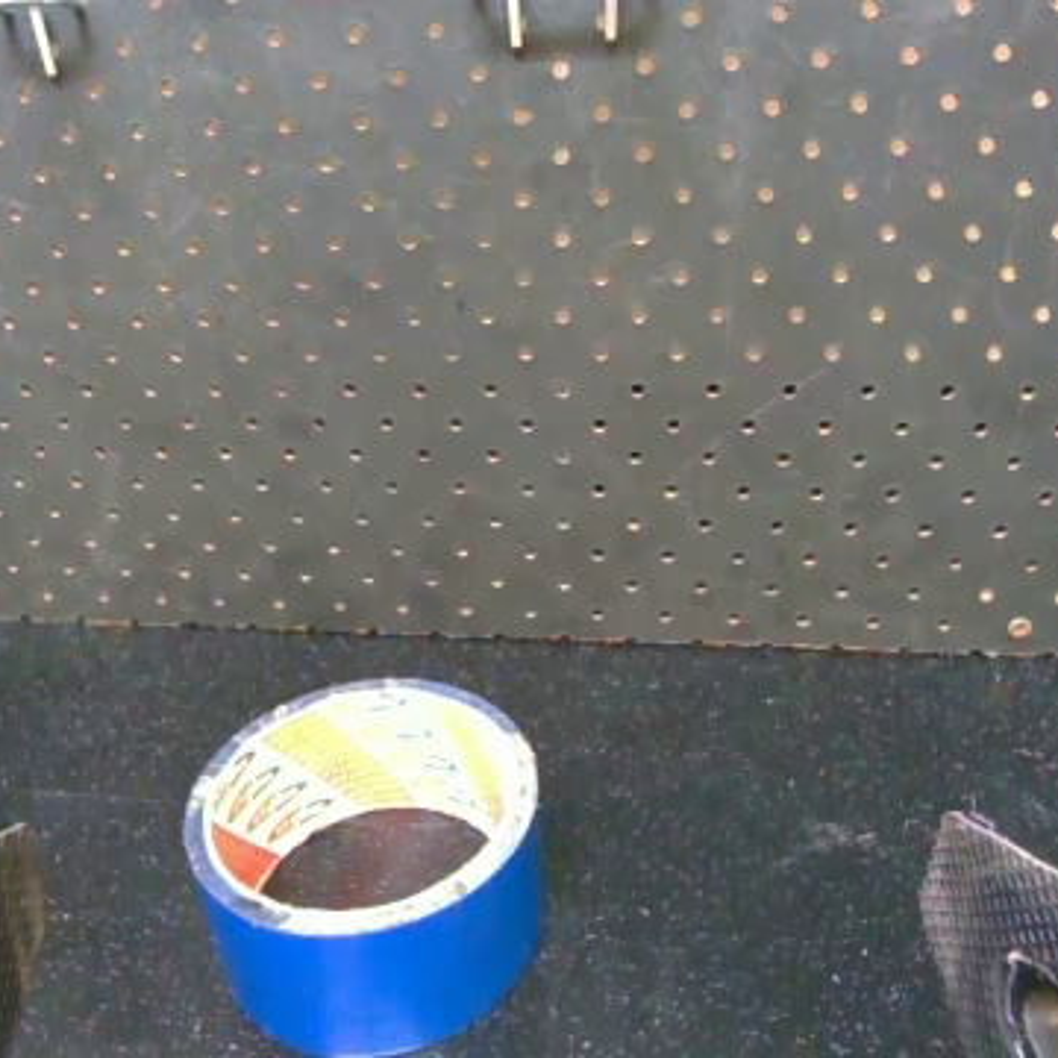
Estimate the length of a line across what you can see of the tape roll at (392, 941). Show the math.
Physical span ~ 9.0 cm
Edges: (192, 868), (542, 868)
Apparent span = 542 - 192 = 350 px
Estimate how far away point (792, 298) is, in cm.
31.6
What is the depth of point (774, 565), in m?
0.36
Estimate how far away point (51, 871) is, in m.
0.30
